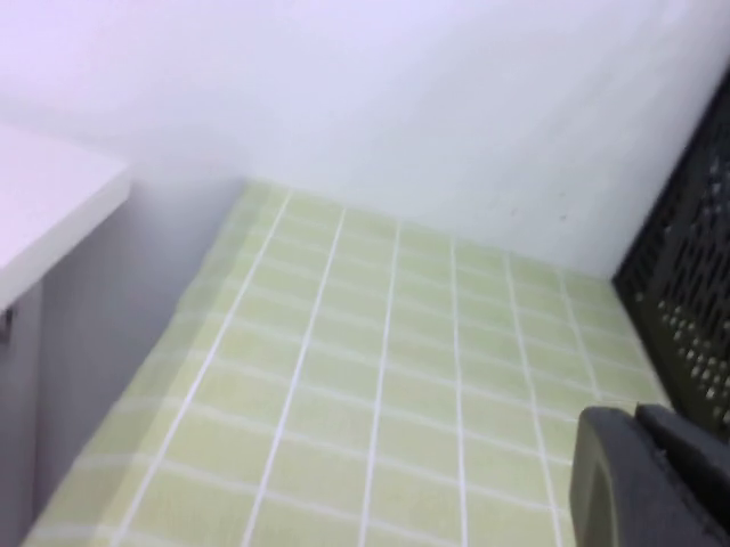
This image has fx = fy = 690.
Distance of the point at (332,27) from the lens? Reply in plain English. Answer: 55.3 cm.
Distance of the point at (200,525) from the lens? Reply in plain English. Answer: 29.2 cm.
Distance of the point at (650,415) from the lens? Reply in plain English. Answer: 10.8 cm.
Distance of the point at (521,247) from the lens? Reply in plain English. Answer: 64.2 cm.
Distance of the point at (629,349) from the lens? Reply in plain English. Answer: 54.7 cm.
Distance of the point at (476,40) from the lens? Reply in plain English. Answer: 55.3 cm.
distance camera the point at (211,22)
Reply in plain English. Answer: Estimated at 55.4 cm.
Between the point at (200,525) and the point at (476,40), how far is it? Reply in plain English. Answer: Somewhere around 42.2 cm.
